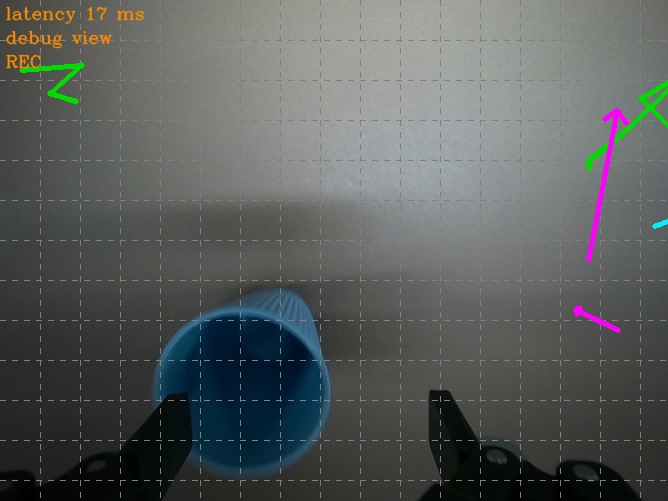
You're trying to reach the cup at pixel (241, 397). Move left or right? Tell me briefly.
For the cup at pixel (241, 397), it's left.
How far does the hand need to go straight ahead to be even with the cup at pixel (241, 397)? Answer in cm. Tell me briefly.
Roughly 7.2 cm.
